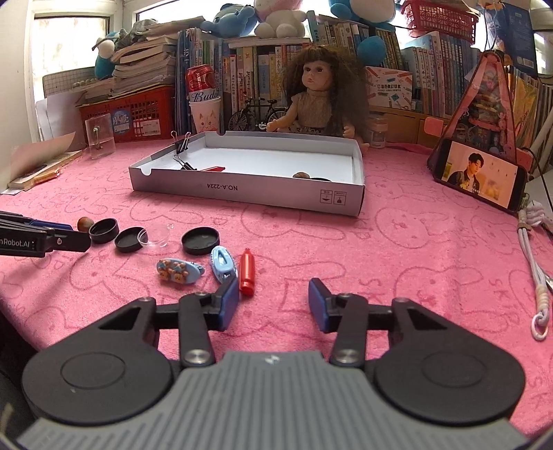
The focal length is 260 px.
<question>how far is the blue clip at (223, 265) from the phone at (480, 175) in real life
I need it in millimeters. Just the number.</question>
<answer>403</answer>
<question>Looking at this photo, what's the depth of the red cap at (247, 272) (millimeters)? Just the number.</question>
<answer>179</answer>
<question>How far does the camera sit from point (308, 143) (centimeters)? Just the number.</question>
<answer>46</answer>
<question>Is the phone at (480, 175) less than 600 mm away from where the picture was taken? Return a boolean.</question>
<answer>true</answer>
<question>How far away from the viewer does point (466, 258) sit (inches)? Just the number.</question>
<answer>8</answer>
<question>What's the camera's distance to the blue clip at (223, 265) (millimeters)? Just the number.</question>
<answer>185</answer>
